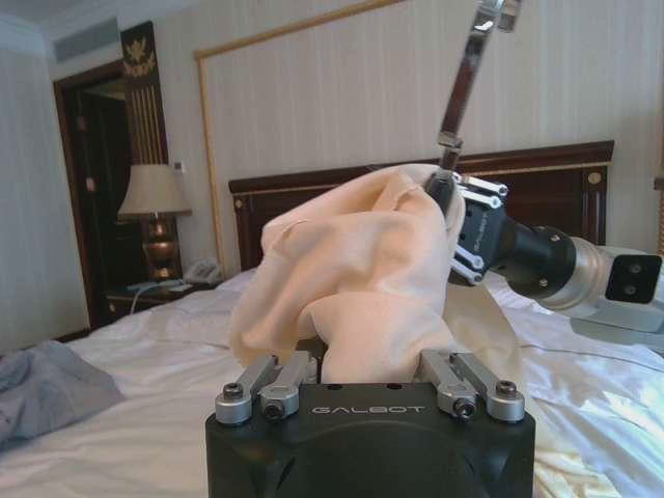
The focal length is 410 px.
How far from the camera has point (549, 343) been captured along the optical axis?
40.10 inches

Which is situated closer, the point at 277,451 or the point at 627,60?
the point at 277,451

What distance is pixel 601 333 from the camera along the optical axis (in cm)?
38.8

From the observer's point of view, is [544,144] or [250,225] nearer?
[544,144]

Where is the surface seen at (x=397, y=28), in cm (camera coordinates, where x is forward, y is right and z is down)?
(196.0, 30.7, -109.6)

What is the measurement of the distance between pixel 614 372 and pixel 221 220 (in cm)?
224.0

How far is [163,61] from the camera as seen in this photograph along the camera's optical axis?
2.641 m

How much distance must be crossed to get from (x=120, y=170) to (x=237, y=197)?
1.587m

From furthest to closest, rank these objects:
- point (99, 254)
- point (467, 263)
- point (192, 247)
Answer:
point (99, 254), point (192, 247), point (467, 263)

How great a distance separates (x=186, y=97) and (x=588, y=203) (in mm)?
2347

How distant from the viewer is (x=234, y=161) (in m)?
2.506

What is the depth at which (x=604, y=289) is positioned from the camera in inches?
13.73

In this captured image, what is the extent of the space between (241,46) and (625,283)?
2.503 meters

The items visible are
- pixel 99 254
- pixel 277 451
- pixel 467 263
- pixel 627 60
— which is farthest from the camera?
pixel 99 254

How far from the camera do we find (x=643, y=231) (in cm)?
165.5

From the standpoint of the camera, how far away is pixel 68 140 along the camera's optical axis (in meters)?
3.199

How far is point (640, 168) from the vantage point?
163.2 centimetres

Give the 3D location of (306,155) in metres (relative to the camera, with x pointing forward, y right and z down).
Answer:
(2.284, -0.155, -0.560)

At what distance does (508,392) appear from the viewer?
0.130 m

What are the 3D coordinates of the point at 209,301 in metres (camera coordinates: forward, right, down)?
(1.711, -0.525, 0.193)

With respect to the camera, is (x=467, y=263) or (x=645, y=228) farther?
(x=645, y=228)

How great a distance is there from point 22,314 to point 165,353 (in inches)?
97.33

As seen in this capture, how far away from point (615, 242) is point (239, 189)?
192.4cm
